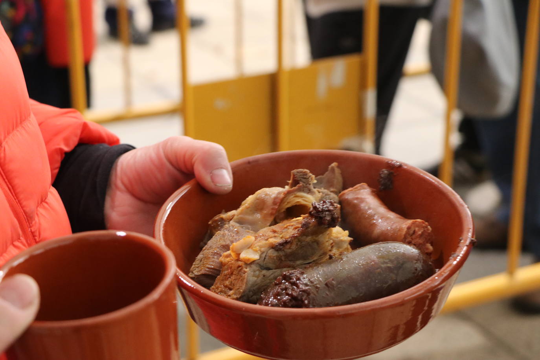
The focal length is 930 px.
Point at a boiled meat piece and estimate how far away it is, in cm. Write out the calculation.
Position in the image: (280, 251)
Edge pixels: (210, 289), (338, 221)
Size in pixels = √((338 - 210)² + (289 - 221)²) = 145 px
Physical size ≈ 8.2 cm
Depth = focal length × physical size / size in pixels = 930 × 8.2 / 145 = 52.6 cm
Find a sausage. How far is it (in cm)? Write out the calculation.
Position in the image: (351, 277)
Edge pixels: (259, 300), (431, 261)
Size in pixels = √((431 - 259)² + (300 - 261)²) = 176 px
Physical size ≈ 9.6 cm
Depth = focal length × physical size / size in pixels = 930 × 9.6 / 176 = 50.7 cm
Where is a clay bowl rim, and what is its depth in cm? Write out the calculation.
Position in the image: (329, 309)
Edge pixels: (158, 241), (471, 247)
Size in pixels = √((471 - 158)² + (247 - 241)²) = 313 px
Physical size ≈ 16.6 cm
Depth = focal length × physical size / size in pixels = 930 × 16.6 / 313 = 49.3 cm
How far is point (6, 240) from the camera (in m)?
0.53
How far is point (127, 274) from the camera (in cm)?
46.2
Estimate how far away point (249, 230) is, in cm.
55.7
